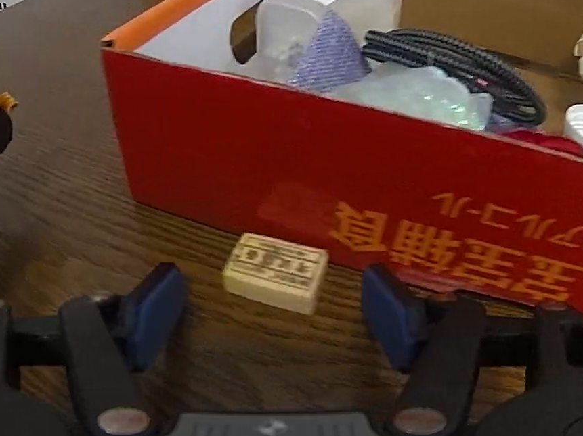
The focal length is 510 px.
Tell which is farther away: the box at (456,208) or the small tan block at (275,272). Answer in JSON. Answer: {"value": "small tan block"}
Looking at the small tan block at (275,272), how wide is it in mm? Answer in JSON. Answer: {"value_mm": 22}
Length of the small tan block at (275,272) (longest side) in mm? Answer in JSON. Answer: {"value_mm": 32}
